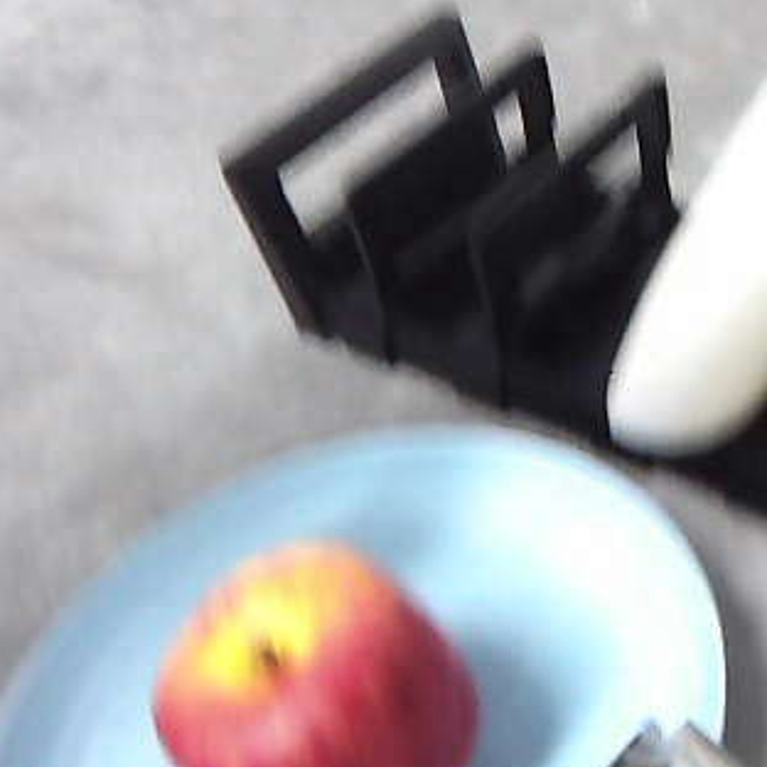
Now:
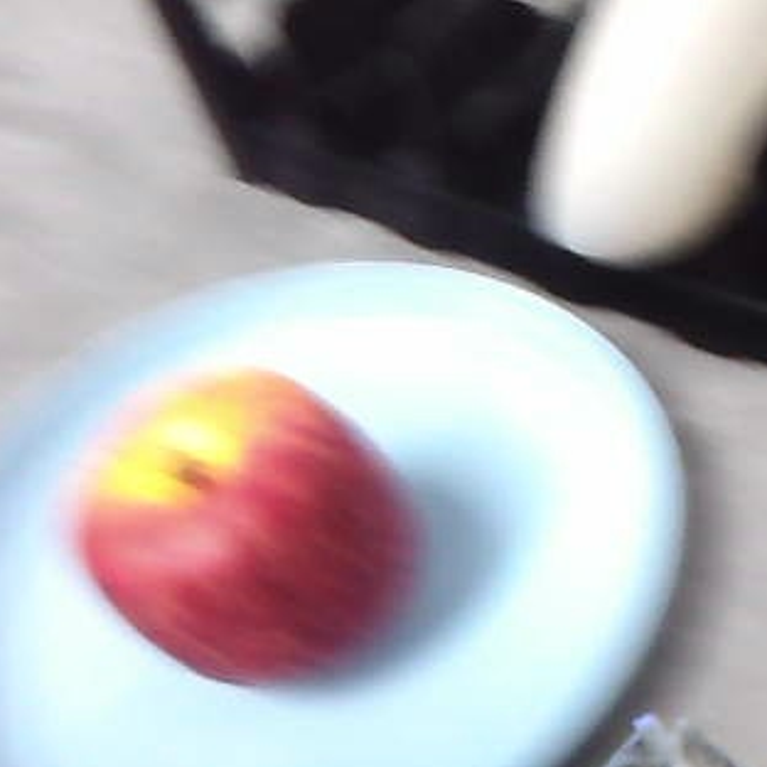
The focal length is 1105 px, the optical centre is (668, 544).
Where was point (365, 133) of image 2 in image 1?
[432, 303]
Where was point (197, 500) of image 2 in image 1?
[275, 682]
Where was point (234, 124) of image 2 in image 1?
[311, 292]
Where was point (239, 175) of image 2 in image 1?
[312, 337]
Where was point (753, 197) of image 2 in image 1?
out of view
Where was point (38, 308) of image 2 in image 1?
[118, 460]
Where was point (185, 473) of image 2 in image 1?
[265, 656]
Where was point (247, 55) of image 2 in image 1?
[326, 231]
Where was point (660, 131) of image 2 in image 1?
[717, 350]
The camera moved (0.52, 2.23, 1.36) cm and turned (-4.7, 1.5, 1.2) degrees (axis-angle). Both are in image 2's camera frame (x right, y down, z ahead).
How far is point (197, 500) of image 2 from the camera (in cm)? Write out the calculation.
In image 1: (275, 682)
Lens distortion: small
Corrected for the turn = (275, 682) rotated by (4.7, -1.5, -1.2) degrees = (247, 600)
Shift in y = 600 - 500 = 100 px
Pixels from centre = 600 - 544 = 56 px
Depth = (focal length * move down - pixels from centre * move ahead) / shift = (1105 * 2.23 - 56 * 1.36) / 100 = (2464.15 - 76.16) / 100 = 2387.99 / 100 = 23.9 cm
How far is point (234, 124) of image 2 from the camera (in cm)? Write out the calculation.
In image 1: (311, 292)
Lens distortion: small
Corrected for the turn = (311, 292) rotated by (4.7, -1.5, -1.2) degrees = (264, 200)
Shift in y = 200 - 124 = 76 px
Pixels from centre = 200 - 544 = -344 px
Depth = (focal length * move down - pixels from centre * move ahead) / shift = (1105 * 2.23 - (-344) * 1.36) / 76 = (2464.15 - (-467.84)) / 76 = 2931.99 / 76 = 38.6 cm
